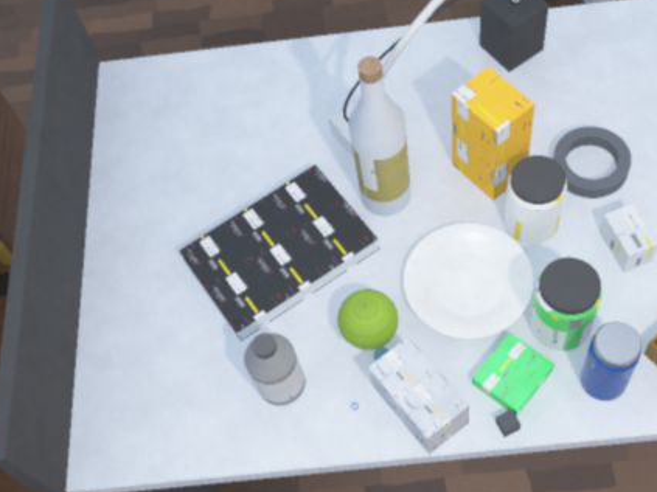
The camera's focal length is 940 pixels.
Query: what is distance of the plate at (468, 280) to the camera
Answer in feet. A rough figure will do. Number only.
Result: 4
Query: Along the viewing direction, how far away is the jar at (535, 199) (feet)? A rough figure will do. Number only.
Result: 4
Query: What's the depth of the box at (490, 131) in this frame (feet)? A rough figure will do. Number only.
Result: 4
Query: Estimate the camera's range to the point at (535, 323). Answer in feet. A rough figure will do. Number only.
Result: 4
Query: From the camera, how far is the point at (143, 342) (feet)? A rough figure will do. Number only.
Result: 4
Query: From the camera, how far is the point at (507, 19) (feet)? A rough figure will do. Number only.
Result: 5
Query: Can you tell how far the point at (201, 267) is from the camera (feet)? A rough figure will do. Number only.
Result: 4
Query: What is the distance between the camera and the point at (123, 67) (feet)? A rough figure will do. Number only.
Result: 5
